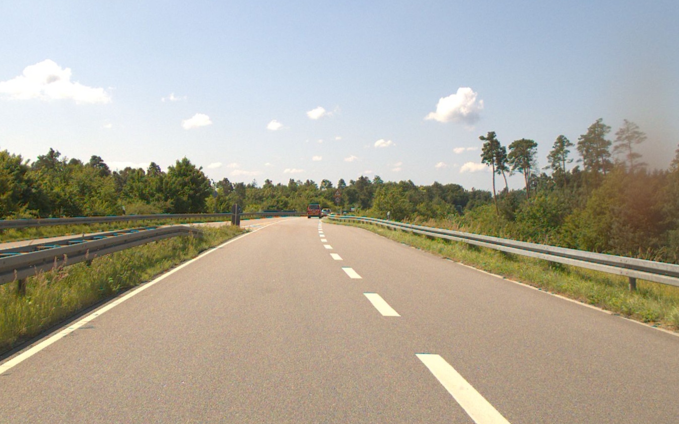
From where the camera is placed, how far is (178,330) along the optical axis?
9.75m

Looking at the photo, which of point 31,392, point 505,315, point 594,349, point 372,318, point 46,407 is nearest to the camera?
point 46,407

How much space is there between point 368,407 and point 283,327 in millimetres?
4084

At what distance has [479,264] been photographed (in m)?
22.1

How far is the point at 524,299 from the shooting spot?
14.0 metres

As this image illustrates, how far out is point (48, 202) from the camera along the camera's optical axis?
2011 inches

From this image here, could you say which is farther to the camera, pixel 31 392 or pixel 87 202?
pixel 87 202

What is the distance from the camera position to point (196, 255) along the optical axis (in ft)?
77.2

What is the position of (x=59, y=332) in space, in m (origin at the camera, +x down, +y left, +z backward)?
(1.35, 3.28, -9.37)

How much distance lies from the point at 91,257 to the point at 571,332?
7651 mm

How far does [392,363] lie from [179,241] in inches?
691

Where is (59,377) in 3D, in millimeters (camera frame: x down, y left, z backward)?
(1390, 2453, -7020)

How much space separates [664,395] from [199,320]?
5804 millimetres

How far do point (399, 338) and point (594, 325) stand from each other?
10.3ft

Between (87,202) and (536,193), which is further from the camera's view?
(536,193)

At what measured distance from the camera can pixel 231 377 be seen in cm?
718

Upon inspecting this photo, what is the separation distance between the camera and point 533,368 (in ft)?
25.9

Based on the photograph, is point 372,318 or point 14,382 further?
point 372,318

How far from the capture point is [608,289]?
14.1 metres

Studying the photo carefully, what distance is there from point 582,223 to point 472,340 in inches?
2641

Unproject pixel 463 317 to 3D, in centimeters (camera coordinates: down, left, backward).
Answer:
(142, -174, -1152)

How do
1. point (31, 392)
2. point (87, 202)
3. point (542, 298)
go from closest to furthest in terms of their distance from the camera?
point (31, 392)
point (542, 298)
point (87, 202)

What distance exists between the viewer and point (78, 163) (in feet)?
202
